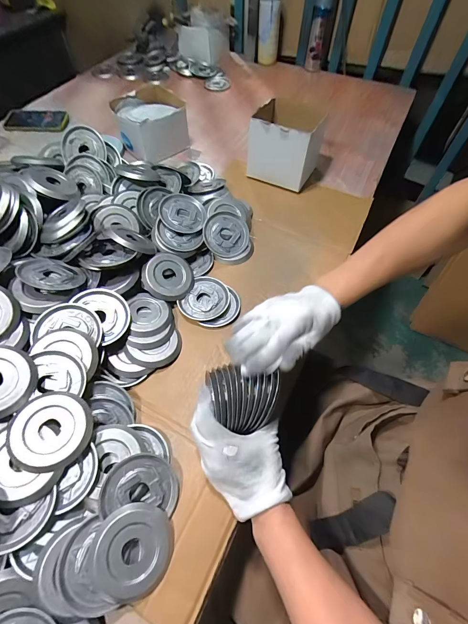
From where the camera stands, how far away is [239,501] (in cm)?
32.9

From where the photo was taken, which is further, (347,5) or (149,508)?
(347,5)

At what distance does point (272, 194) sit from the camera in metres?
0.668

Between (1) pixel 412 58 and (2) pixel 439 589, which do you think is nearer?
(2) pixel 439 589

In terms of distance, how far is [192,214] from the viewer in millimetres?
562

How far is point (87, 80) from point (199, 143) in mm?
648

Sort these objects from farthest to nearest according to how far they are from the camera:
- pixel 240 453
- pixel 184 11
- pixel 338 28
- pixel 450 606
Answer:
pixel 184 11, pixel 338 28, pixel 240 453, pixel 450 606

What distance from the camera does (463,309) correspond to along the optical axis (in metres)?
1.215

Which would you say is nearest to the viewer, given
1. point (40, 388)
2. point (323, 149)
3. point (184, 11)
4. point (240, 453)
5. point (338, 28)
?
point (240, 453)

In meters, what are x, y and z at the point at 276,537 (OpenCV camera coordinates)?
(0.043, 0.226, 0.302)

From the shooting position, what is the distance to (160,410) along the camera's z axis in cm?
42.1

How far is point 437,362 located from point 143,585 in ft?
4.384

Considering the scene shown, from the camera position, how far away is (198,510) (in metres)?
0.357

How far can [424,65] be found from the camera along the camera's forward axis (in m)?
0.986

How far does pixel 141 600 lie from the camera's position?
31.2 centimetres

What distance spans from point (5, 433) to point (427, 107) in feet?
4.684

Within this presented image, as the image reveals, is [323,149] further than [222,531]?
Yes

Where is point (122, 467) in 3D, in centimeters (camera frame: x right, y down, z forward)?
(-13.0, 18.0, 34.9)

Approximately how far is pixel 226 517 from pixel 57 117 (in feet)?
3.750

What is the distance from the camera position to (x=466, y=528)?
0.185 meters

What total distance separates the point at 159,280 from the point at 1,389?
24.9 centimetres

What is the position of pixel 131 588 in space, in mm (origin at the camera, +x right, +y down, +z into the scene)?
(-105, 282, 307)
